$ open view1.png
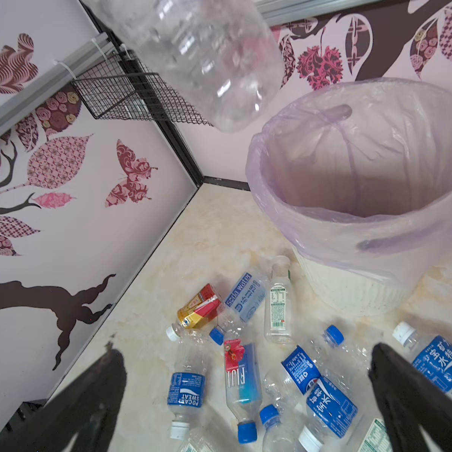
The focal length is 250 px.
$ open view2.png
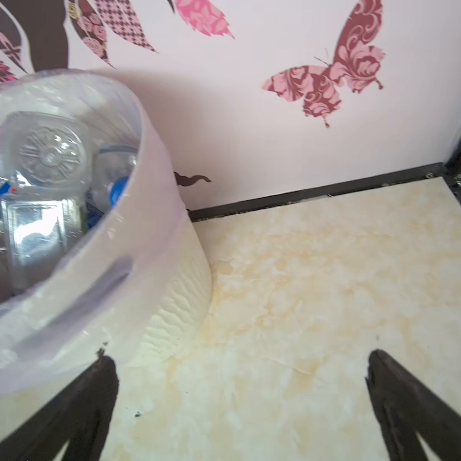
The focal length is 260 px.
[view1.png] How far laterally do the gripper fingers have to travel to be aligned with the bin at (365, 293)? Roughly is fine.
18cm to the right
